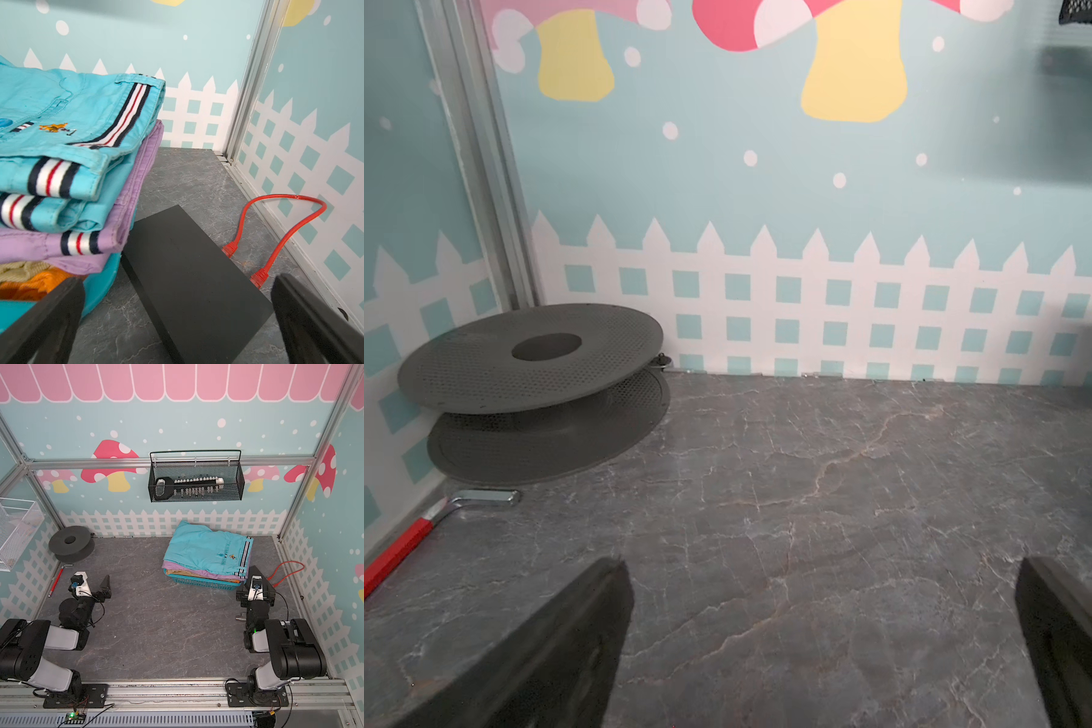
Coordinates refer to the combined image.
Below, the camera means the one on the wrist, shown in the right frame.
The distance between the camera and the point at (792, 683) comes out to two hundred eighteen millimetres.
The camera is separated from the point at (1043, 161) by three hundred eighty millimetres.
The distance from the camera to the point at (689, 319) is five hundred twenty-nine millimetres.
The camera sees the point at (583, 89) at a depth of four hundred forty-nine millimetres.
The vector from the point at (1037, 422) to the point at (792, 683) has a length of three hundred fifty millimetres.
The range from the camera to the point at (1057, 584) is seventy millimetres.
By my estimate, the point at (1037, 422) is three hundred seventy-nine millimetres from the camera.
